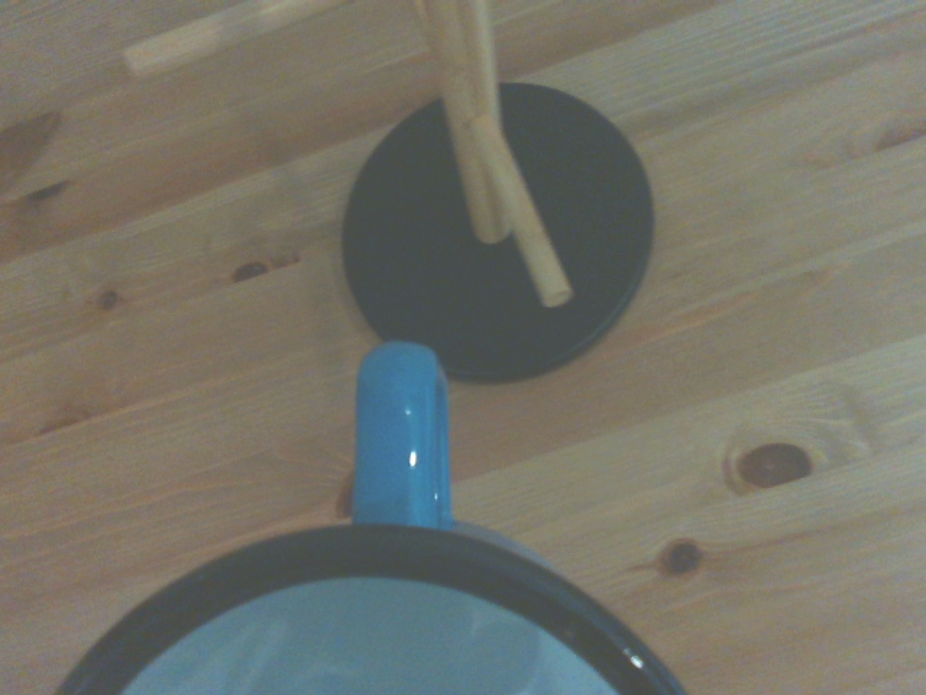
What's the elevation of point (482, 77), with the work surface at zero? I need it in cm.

Its height is 15.3 cm.

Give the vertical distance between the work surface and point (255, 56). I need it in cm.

It's 0.0 cm up.

